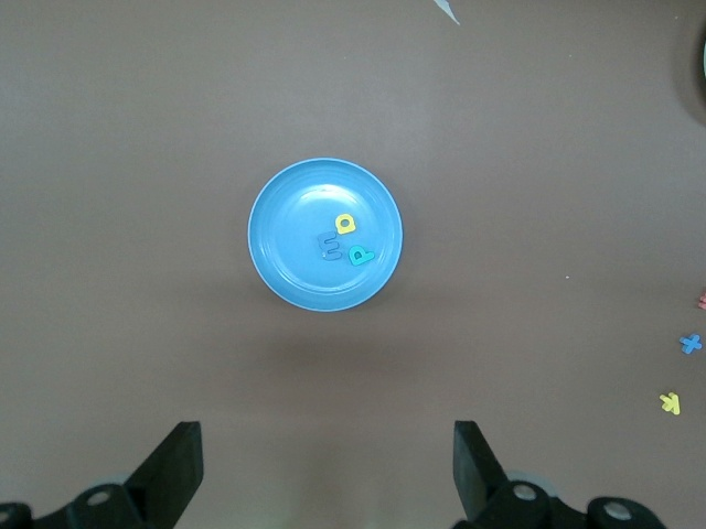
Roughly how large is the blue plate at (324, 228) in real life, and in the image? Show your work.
Actual span: about 19.7 cm
Edge pixels: (248, 235), (402, 235)
Apparent span = 402 - 248 = 154 px
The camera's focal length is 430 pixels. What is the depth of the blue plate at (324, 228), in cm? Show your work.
Depth = focal length * actual span / apparent span = 430 * 19.7 / 154 = 55.0 cm
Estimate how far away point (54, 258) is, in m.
0.568
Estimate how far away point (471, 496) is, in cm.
12.7
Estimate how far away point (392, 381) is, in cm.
61.3
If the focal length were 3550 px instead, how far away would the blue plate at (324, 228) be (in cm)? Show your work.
Depth = focal length * actual span / apparent span = 3550 * 19.7 / 154 = 454.1 cm
